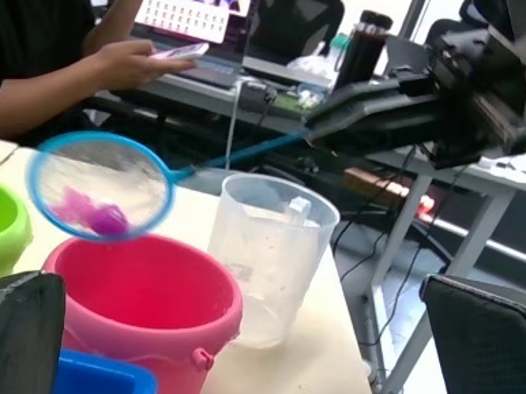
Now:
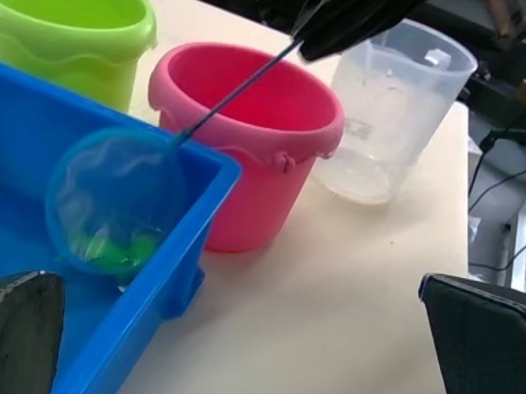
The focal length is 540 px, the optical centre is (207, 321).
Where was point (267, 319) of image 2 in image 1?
out of view
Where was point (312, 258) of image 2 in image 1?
out of view
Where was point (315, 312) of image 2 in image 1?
out of view
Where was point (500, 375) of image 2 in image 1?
on the gripper
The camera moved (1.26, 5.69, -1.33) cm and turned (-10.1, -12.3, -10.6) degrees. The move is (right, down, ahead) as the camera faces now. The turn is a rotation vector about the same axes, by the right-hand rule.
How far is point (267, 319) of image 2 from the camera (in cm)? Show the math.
In image 1: out of view, so can't triangulate
Depth by eye ≈ 30.7 cm
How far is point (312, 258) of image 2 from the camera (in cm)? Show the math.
In image 1: out of view, so can't triangulate
Depth by eye ≈ 36.4 cm
